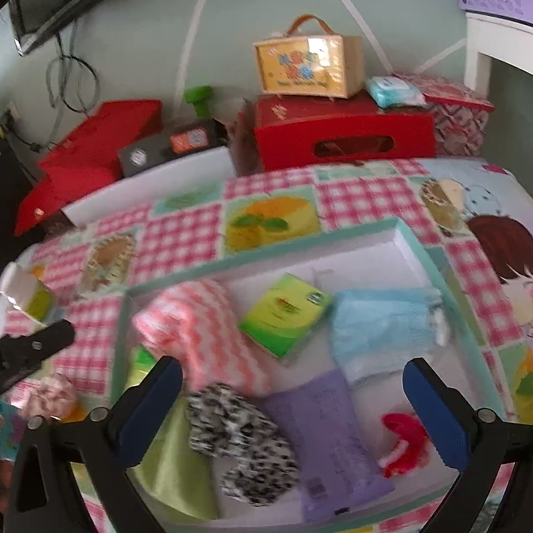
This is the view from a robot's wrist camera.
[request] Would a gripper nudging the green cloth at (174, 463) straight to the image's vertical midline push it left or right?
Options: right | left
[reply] right
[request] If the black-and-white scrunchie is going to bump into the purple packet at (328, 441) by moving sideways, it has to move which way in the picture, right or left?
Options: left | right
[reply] right
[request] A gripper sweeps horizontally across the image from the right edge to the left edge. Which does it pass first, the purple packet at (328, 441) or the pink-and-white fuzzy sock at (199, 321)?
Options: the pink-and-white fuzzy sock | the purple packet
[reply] the purple packet
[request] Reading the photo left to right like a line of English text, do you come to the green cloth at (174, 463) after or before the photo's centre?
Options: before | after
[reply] before
